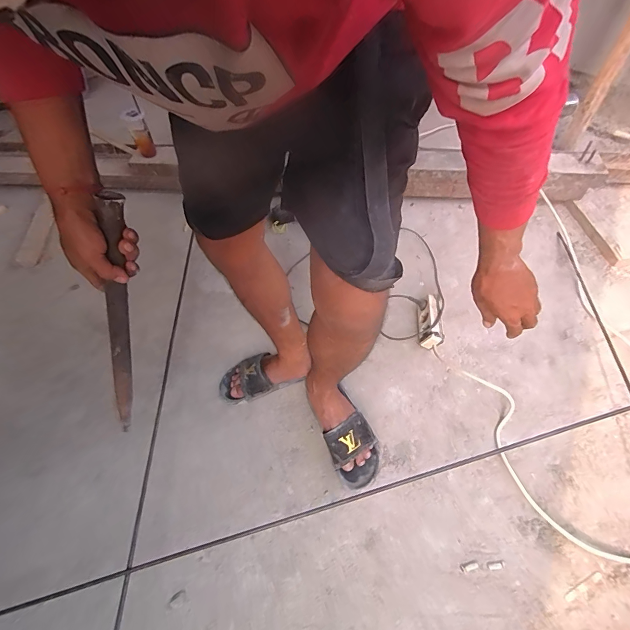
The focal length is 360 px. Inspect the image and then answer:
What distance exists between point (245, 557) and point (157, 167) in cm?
128.1

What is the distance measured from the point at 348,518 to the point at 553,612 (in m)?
0.40

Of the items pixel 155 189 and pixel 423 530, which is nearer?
pixel 423 530

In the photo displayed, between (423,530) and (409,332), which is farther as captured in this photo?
(409,332)

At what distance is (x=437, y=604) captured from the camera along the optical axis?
66.2 cm

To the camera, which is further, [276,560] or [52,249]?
[52,249]

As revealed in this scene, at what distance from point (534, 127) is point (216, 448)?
87.0 centimetres

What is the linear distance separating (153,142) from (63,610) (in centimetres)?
135.9

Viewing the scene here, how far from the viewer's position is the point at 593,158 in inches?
47.82

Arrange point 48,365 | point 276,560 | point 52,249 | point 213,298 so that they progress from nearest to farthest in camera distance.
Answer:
point 276,560
point 213,298
point 48,365
point 52,249

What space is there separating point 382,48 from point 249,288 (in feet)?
1.45

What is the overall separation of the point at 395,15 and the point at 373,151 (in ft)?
0.41

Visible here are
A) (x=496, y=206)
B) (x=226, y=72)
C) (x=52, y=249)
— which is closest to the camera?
(x=226, y=72)

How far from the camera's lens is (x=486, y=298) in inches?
20.82

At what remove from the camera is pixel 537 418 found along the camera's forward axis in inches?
34.17

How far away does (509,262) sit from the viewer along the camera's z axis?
487 millimetres

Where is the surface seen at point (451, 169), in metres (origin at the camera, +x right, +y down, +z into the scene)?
(0.478, -0.509, 1.247)

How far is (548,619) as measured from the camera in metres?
0.64

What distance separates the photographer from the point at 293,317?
83.1 cm

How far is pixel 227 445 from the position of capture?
2.885 feet

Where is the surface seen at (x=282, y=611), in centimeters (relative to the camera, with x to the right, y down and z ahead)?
(-6.2, 56.0, 67.3)

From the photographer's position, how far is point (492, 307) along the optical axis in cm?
53.5

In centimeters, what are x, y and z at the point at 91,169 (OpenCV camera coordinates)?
(-26.8, -17.5, 42.7)
